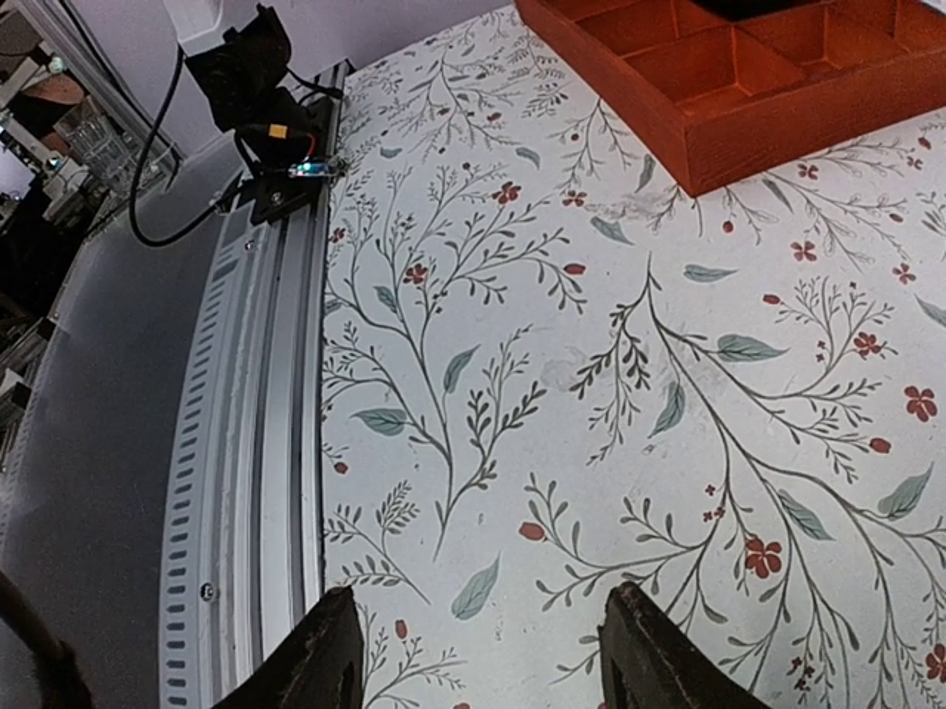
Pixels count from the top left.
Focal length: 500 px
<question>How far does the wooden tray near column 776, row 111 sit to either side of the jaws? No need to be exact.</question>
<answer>Probably 0.16 m right.</answer>
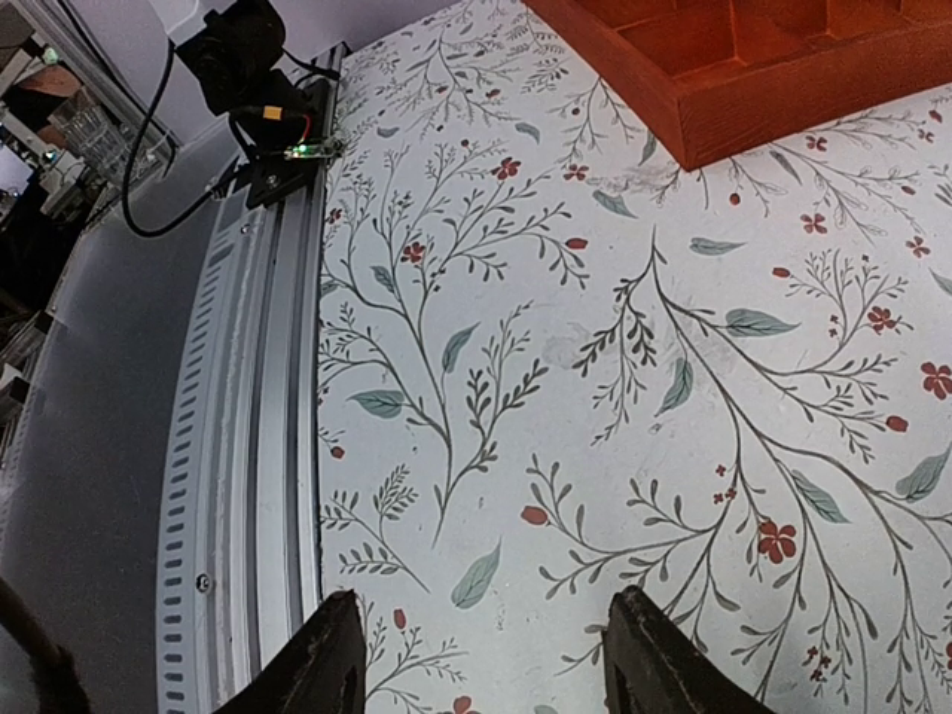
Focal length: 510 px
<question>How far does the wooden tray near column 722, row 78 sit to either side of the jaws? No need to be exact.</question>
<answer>Probably 0.12 m right.</answer>
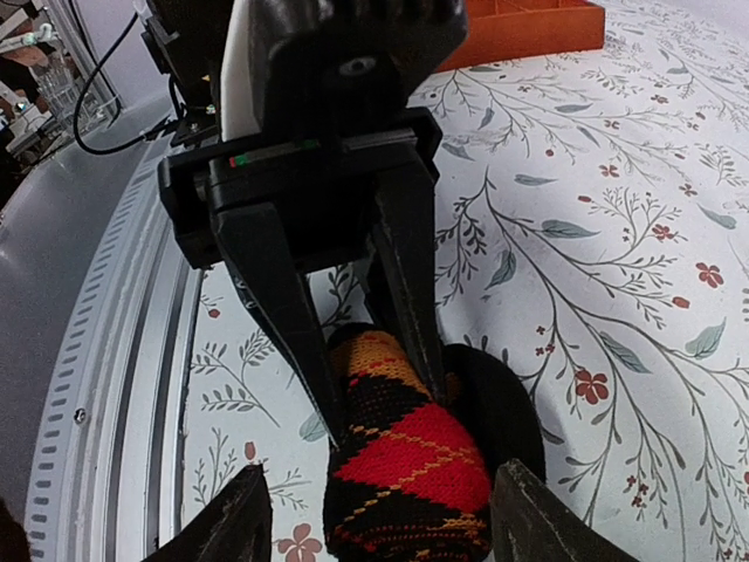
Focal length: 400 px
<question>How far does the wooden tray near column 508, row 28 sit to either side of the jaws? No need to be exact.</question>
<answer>Probably 0.13 m right.</answer>
